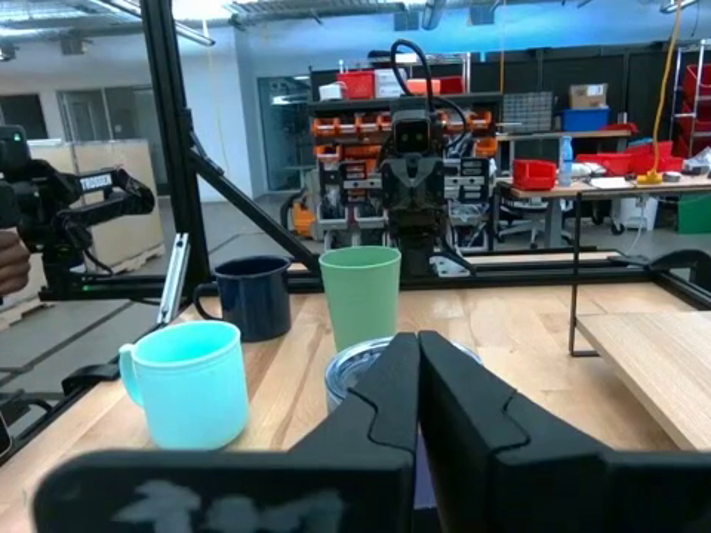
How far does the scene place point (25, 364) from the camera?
2.567m

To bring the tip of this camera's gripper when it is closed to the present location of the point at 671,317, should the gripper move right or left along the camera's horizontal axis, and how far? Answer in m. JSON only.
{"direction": "right", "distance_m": 0.313}

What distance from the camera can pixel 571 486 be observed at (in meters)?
0.039

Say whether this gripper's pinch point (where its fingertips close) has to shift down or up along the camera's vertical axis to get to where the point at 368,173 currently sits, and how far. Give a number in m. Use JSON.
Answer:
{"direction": "up", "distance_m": 0.482}

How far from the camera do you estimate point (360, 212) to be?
7.814 feet

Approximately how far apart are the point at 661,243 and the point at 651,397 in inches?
153.64

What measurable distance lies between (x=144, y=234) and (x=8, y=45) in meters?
2.396

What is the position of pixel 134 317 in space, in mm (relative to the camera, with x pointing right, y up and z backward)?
(-1447, -335, -3154)

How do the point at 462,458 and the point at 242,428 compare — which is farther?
the point at 242,428

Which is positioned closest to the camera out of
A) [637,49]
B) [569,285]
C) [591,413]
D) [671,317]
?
[591,413]

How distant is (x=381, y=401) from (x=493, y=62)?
5.057 metres

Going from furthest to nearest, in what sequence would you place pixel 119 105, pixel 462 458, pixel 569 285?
1. pixel 119 105
2. pixel 569 285
3. pixel 462 458

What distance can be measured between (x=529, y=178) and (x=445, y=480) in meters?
2.384

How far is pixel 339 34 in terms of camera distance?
4.858 m

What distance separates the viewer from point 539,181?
88.79 inches

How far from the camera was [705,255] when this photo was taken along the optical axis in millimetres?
703

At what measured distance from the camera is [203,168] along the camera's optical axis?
2.409 feet

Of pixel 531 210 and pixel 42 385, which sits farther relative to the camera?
pixel 531 210

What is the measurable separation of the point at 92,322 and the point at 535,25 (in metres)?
4.506

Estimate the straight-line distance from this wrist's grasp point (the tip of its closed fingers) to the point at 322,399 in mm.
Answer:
376

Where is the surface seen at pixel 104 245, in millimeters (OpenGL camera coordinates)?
(-2040, 175, -3923)

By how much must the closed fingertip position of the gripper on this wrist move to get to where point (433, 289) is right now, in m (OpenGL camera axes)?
(0.111, -0.018, -0.648)

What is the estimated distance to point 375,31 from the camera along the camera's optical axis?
15.829 ft

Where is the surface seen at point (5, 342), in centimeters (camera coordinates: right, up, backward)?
(-209.7, -45.7, -288.9)

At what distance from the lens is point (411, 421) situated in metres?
0.064

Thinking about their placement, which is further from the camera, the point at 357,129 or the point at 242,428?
the point at 357,129

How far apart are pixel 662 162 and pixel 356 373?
8.447 ft
